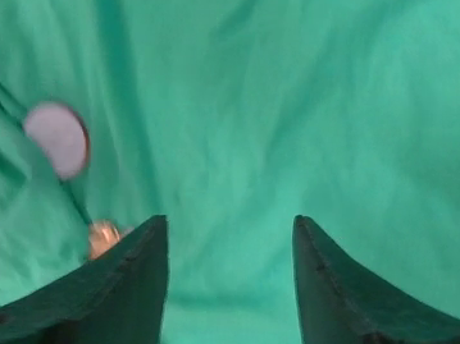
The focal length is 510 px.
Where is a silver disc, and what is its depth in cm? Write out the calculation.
Position in the image: (53, 123)
Edge pixels: (37, 106), (84, 166)
Size in the image = sqrt((84 - 37)^2 + (166 - 106)^2) = 76 px
Real size ≈ 4.3 cm
Depth = focal length * real size / size in the image = 510 * 4.3 / 76 = 28.9 cm
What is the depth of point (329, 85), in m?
0.209
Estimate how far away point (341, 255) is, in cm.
11.0
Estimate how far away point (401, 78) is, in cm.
19.7
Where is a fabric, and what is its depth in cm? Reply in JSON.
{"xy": [392, 51], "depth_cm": 19.5}
